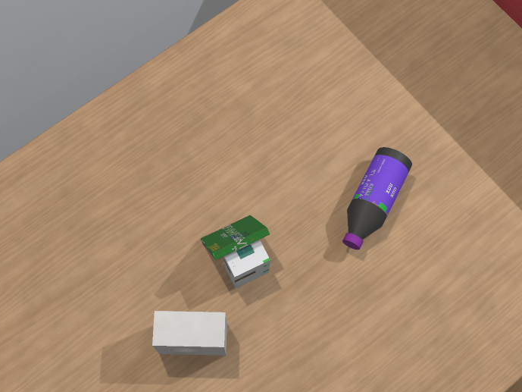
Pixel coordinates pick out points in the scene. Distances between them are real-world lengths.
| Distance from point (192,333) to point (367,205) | 33.6 centimeters |
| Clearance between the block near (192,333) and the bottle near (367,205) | 22.0 centimeters |
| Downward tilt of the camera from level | 70 deg |
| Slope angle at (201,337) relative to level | 0 deg |
